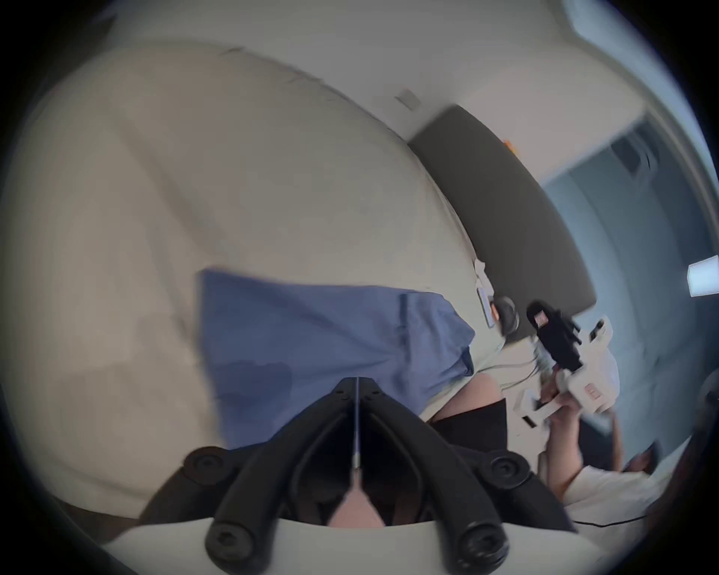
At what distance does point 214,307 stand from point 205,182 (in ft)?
0.54

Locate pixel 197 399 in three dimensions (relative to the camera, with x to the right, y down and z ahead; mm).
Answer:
(-126, 86, 118)

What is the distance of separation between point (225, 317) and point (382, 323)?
0.630 ft

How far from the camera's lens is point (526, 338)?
0.78 metres

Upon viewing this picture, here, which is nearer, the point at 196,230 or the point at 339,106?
the point at 196,230

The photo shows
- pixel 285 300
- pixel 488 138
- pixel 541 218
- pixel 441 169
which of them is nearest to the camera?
pixel 285 300

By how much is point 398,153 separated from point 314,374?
1.10 m

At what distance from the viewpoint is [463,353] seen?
13.96 inches

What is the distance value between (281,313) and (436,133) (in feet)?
5.12

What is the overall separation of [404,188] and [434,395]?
2.080ft

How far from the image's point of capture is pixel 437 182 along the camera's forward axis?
1156 millimetres

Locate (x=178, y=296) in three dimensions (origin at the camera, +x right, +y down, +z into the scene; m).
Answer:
(-0.156, 0.007, 0.140)

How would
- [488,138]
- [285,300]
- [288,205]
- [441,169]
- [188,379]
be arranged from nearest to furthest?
1. [188,379]
2. [285,300]
3. [288,205]
4. [488,138]
5. [441,169]

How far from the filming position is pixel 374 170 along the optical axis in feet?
1.86

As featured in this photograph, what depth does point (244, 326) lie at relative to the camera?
0.567ft

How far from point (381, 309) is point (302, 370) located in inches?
5.57

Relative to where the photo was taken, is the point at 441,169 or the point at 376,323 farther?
the point at 441,169

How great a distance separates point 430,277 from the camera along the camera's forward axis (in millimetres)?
478

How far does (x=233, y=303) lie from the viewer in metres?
0.17

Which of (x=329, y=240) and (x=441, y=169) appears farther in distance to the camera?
(x=441, y=169)

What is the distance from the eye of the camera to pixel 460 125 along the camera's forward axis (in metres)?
1.00

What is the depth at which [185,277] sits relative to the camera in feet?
0.49

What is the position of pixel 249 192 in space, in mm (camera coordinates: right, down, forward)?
(-145, -126, 238)
